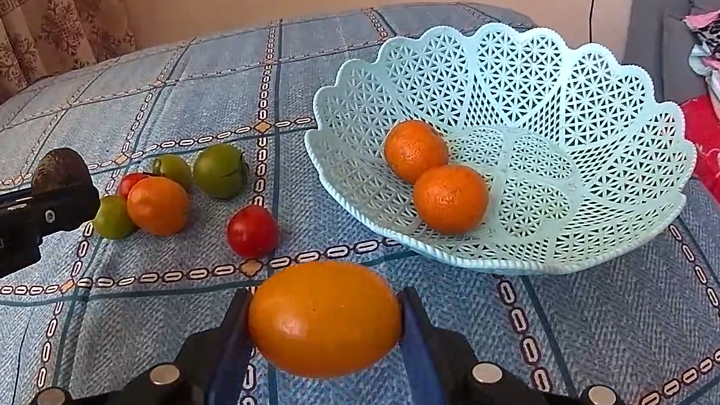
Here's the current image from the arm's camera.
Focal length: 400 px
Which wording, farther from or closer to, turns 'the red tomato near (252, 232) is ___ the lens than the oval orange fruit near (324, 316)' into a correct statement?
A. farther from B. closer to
A

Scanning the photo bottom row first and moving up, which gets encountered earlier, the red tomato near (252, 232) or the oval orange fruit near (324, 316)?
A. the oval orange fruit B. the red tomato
A

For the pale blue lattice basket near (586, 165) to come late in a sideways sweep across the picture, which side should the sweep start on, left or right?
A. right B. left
B

